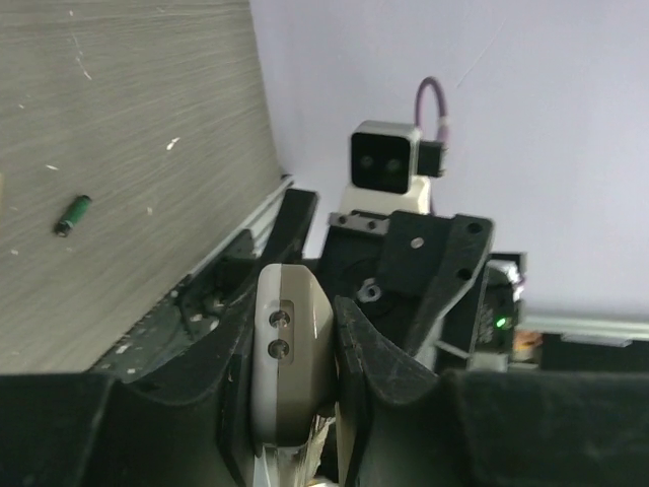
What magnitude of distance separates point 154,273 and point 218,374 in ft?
1.433

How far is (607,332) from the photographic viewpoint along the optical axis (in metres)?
0.834

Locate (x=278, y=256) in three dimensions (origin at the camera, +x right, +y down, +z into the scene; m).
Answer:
(-0.026, 0.007, 0.246)

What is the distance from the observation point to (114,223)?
41.9cm

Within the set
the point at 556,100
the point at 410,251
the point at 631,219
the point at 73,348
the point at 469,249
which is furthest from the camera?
the point at 631,219

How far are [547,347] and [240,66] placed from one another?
0.821 metres

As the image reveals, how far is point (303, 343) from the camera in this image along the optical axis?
107 mm

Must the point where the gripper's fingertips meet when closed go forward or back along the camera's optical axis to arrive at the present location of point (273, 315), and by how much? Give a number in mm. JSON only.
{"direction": "back", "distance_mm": 39}

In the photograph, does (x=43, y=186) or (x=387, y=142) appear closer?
(x=387, y=142)

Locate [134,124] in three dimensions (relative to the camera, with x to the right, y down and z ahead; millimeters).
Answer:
(-198, -124, 444)

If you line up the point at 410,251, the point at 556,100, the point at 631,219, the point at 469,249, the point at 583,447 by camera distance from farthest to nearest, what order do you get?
the point at 631,219, the point at 556,100, the point at 410,251, the point at 469,249, the point at 583,447

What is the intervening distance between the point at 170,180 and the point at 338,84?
36.4 centimetres

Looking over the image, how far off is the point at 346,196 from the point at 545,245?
0.618 metres

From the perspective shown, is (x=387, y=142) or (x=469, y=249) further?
(x=387, y=142)

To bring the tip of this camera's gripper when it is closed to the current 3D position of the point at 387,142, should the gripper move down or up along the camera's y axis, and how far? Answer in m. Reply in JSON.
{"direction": "up", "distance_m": 0.083}

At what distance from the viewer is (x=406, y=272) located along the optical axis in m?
0.260

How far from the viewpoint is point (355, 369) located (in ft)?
0.269

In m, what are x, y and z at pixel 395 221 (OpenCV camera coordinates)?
(0.044, -0.013, 0.273)

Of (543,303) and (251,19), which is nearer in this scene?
(251,19)

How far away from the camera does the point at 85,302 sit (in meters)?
0.387

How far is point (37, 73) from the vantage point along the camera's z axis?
33.8cm

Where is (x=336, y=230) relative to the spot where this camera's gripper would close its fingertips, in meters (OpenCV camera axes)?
(0.018, -0.027, 0.146)

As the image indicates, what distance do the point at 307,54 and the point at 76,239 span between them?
50.3 centimetres

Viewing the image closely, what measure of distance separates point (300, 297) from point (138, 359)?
405 millimetres

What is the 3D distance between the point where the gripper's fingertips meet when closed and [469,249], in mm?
125

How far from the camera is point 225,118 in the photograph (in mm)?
619

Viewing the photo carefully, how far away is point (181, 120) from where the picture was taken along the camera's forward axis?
0.519 m
